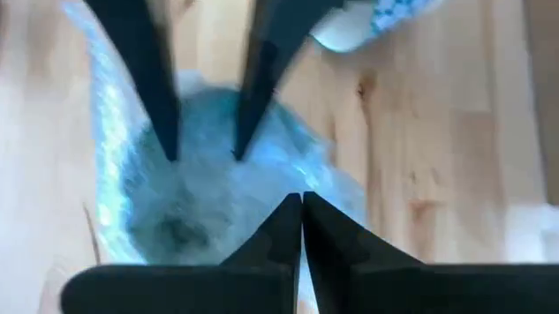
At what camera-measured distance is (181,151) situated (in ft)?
0.41

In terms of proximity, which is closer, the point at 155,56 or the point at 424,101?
the point at 155,56

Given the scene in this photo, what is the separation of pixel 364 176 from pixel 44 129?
24.0cm

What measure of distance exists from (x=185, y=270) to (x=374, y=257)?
0.04m

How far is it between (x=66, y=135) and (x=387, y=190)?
0.809 ft

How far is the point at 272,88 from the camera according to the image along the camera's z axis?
110mm

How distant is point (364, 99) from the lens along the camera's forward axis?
243 millimetres

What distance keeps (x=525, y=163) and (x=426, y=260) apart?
136 millimetres

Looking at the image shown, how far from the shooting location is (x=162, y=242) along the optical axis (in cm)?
12.7

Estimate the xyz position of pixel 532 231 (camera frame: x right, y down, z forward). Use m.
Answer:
(0.229, 0.067, 0.256)

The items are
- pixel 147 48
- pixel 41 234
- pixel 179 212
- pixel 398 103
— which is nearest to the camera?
pixel 147 48

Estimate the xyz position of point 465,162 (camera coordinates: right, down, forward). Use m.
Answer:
(0.166, 0.005, 0.253)

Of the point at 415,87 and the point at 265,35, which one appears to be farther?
the point at 415,87

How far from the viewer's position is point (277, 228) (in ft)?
0.24

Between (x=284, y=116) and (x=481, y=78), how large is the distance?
0.761ft

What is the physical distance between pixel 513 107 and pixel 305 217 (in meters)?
0.29

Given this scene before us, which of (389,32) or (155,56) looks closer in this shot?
(155,56)

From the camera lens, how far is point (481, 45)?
0.27 meters

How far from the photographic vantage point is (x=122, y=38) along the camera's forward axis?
90 mm

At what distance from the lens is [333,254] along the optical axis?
6.8cm

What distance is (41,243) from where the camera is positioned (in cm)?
19.1

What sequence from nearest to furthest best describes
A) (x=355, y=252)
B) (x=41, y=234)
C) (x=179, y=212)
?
1. (x=355, y=252)
2. (x=179, y=212)
3. (x=41, y=234)

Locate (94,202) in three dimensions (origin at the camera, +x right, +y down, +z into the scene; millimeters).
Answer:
(-130, 32, 199)
